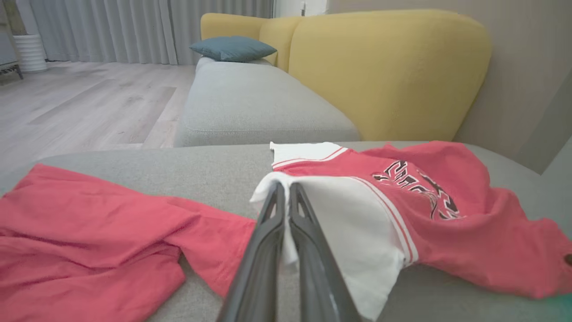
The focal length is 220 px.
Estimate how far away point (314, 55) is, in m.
1.10
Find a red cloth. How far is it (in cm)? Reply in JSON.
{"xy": [94, 236], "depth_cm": 17.2}
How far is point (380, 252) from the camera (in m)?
0.13
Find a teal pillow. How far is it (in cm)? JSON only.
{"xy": [241, 49], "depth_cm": 150.2}
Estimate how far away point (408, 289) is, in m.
0.20
